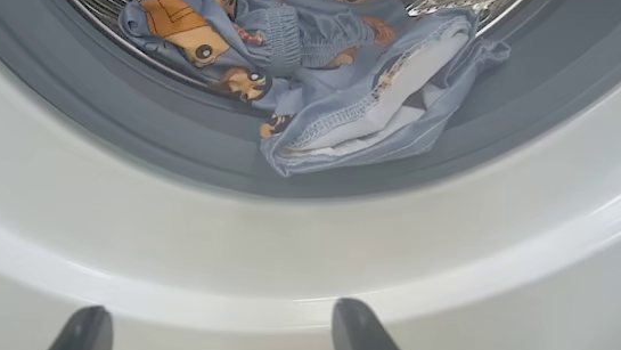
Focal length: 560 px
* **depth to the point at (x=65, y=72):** 8.9 in
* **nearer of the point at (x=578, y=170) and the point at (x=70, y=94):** The point at (x=70, y=94)
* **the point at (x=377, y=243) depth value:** 12.3 in
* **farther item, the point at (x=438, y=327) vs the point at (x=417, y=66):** The point at (x=438, y=327)
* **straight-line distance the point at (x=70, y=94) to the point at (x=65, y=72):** 0.4 in
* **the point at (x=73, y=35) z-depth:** 8.9 in
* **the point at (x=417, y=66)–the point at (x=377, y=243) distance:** 3.7 in
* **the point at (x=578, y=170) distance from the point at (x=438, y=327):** 4.5 in
